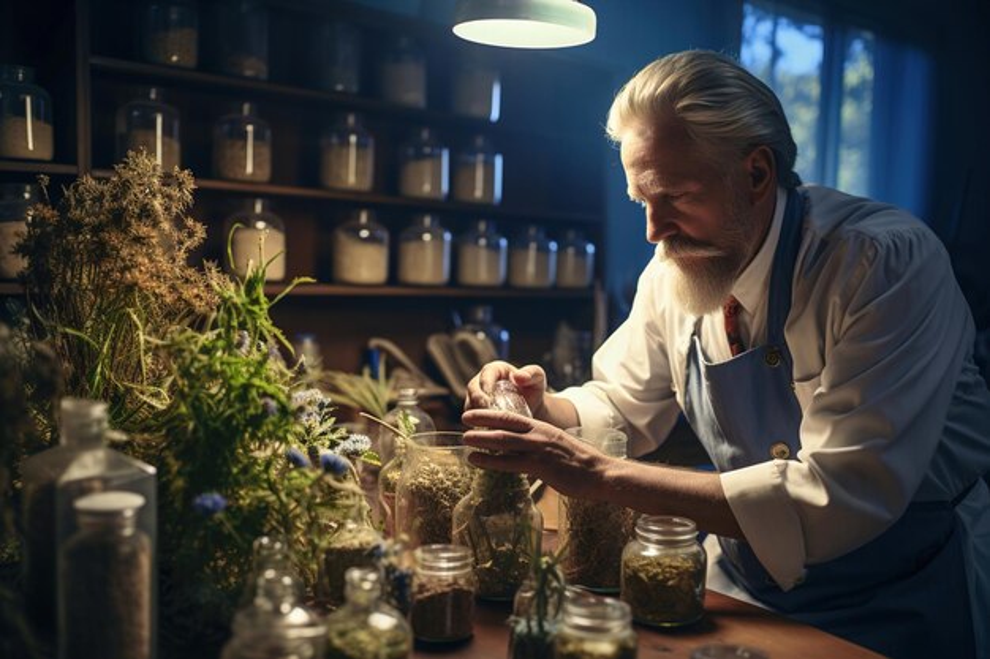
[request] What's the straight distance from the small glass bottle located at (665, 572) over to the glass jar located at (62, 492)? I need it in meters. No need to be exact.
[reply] 0.6
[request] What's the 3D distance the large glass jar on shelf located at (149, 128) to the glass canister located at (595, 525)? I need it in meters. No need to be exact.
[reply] 1.6
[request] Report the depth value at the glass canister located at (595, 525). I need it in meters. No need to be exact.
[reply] 1.5
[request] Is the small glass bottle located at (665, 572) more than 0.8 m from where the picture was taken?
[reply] Yes
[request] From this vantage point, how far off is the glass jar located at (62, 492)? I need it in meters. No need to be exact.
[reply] 1.2
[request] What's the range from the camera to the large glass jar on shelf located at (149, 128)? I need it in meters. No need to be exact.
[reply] 2.8
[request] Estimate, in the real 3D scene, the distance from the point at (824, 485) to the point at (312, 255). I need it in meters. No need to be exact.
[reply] 1.9
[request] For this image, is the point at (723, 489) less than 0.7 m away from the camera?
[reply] No
